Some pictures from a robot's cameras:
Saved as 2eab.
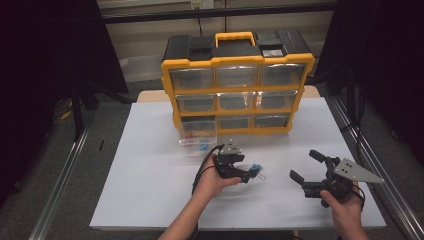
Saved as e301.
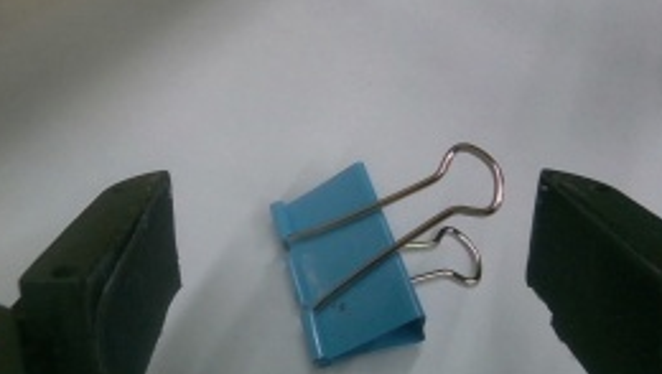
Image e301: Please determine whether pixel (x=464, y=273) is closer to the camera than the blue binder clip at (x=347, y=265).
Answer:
Nope
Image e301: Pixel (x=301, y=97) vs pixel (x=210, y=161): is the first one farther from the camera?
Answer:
Yep
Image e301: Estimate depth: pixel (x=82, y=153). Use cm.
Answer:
I'd say 14.3 cm.
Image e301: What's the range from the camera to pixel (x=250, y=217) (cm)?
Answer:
Estimated at 14.5 cm.
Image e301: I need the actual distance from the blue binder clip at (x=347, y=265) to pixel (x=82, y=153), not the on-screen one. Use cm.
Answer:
Somewhere around 7.6 cm.
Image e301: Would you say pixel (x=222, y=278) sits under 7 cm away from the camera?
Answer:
Nope
